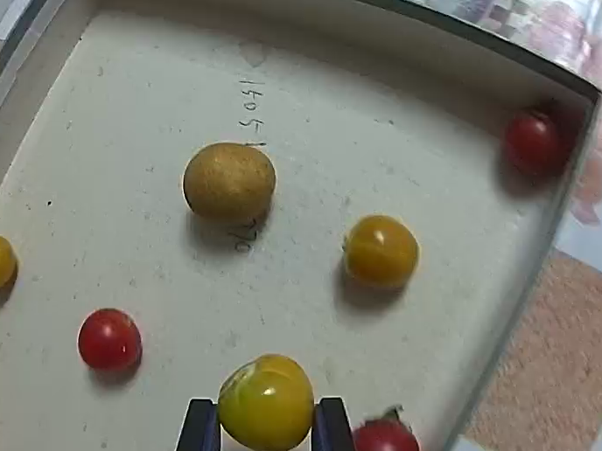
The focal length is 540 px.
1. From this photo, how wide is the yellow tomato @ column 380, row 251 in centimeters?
around 2.1 centimetres
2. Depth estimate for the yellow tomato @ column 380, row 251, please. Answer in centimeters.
around 14.6 centimetres
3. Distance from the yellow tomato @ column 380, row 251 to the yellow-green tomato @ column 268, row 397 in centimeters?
around 5.7 centimetres
